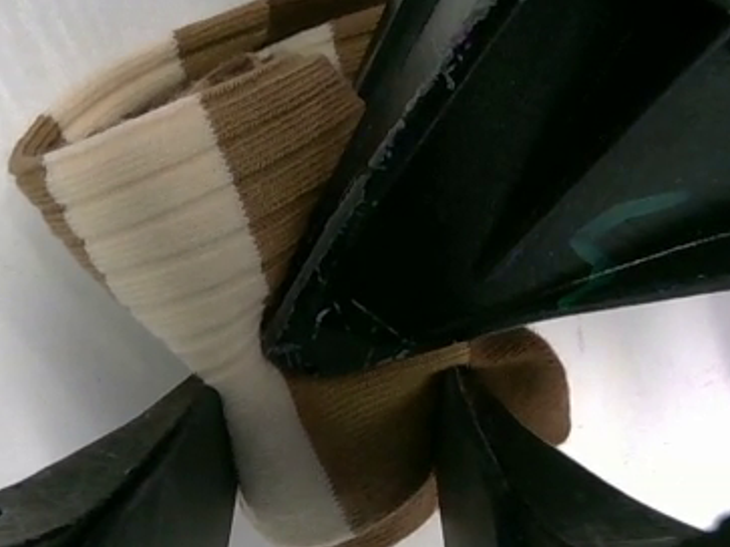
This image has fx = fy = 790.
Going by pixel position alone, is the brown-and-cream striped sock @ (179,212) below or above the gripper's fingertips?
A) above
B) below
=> A)
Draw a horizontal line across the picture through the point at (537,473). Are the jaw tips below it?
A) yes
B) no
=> B)
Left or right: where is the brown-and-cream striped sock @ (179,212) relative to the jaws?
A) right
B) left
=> B)
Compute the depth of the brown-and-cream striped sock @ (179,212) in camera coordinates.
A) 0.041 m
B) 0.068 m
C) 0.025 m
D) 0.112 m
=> D)
